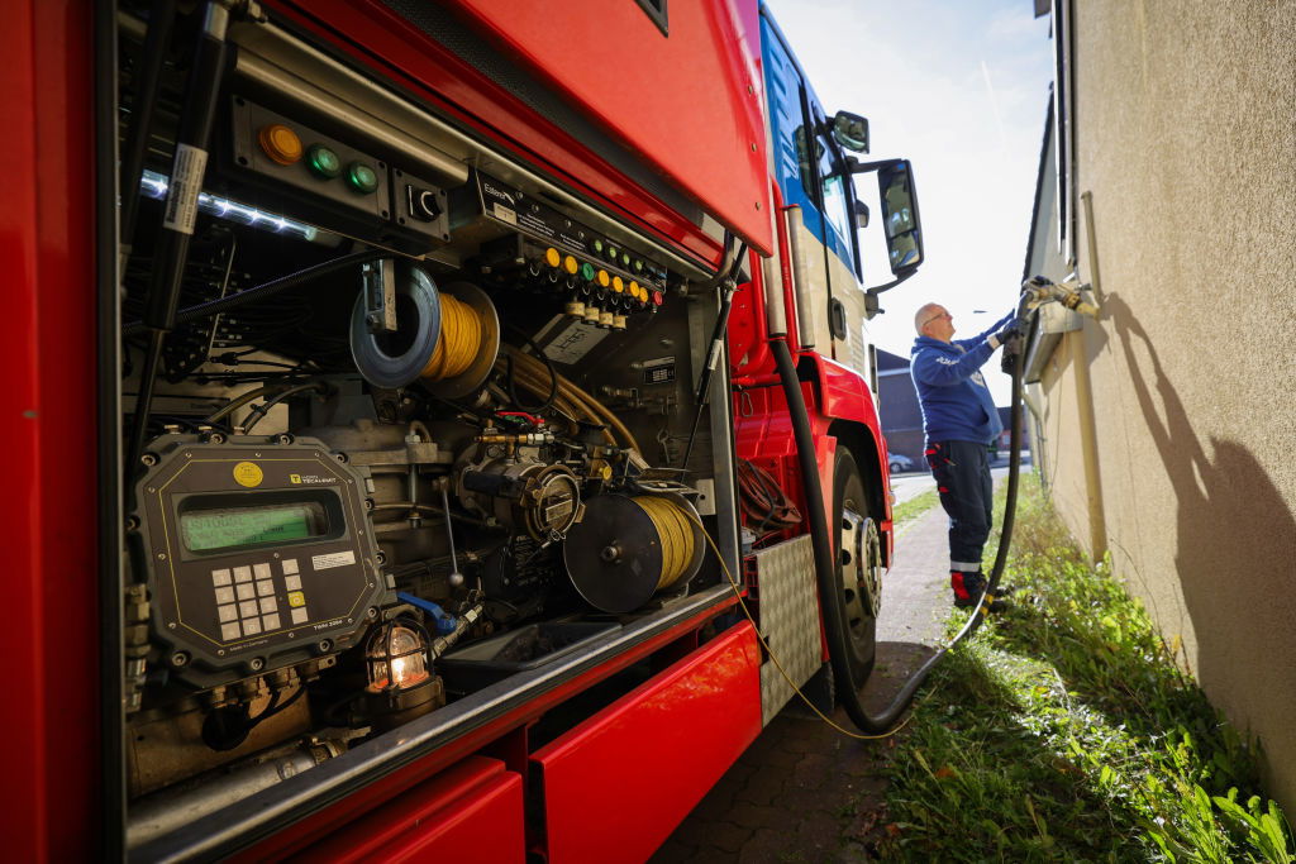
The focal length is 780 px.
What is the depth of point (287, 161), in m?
1.49
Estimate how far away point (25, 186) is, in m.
1.13
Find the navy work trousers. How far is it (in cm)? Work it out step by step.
Position in the image: (963, 497)
Edge pixels: (957, 440), (972, 572)
Apparent size = √((972 - 957)² + (572 - 440)²) = 133 px
Actual size ≈ 77.8 cm
Depth = focal length × actual size / apparent size = 780 × 77.8 / 133 = 456.3 cm
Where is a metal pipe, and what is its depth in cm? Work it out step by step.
Position in the image: (1087, 404)
Edge pixels: (1085, 192), (1095, 559)
Apparent size = √((1095 - 1085)² + (559 - 192)²) = 367 px
Actual size ≈ 221.2 cm
Depth = focal length × actual size / apparent size = 780 × 221.2 / 367 = 470.1 cm
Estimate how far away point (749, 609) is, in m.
2.48
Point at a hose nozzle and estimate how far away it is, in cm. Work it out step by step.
Position in the image: (1058, 292)
Edge pixels: (1021, 287), (1096, 306)
Apparent size = √((1096 - 1021)² + (306 - 287)²) = 77 px
Actual size ≈ 40.0 cm
Depth = focal length × actual size / apparent size = 780 × 40.0 / 77 = 405.2 cm
